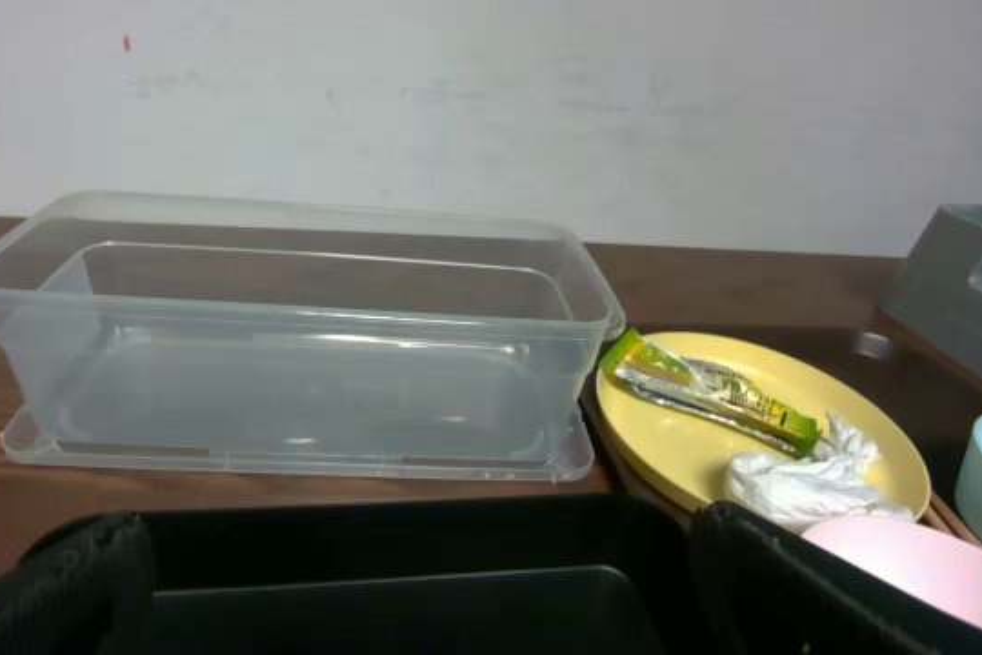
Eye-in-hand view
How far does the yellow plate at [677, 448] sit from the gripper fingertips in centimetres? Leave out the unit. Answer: 31
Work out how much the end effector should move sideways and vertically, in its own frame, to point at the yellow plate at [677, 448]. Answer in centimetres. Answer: right: 16 / down: 15
